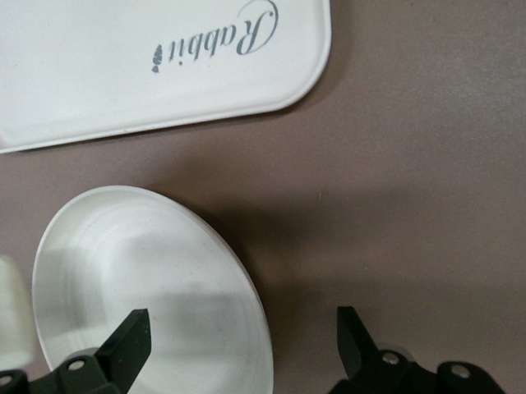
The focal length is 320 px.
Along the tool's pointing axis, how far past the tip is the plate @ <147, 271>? 6.1 centimeters
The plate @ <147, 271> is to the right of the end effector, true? No
